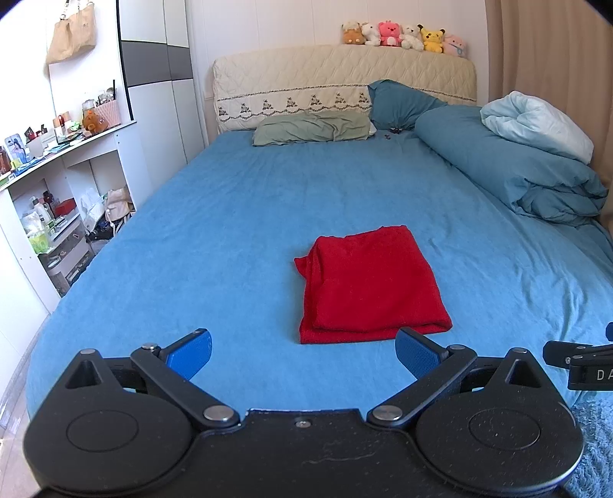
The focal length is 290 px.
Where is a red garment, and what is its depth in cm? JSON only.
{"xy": [367, 287], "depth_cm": 48.4}
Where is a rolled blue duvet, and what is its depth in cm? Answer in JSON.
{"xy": [509, 168], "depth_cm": 66.7}
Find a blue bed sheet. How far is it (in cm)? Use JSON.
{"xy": [229, 238], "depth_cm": 66.0}
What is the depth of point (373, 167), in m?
0.989
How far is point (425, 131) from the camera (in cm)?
118.6
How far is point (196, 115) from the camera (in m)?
1.766
